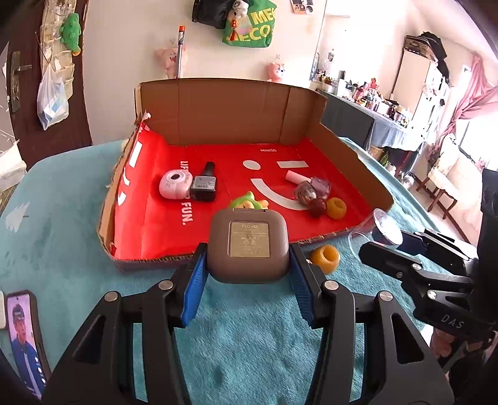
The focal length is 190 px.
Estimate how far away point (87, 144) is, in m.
1.02
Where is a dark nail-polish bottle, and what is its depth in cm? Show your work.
Pixel: (204, 186)
Endpoints: (192, 181), (216, 182)
Apparent size = sqrt((216 - 192)^2 + (182 - 181)^2) = 24 px
Real size ≈ 3.3 cm
Distance = focal length * real size / apparent size = 190 * 3.3 / 24 = 26.1 cm
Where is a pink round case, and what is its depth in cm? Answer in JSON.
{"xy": [174, 185], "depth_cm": 24.1}
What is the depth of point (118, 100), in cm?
99.1
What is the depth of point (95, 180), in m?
0.26
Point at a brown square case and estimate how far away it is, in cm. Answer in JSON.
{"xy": [248, 245], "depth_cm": 10.8}
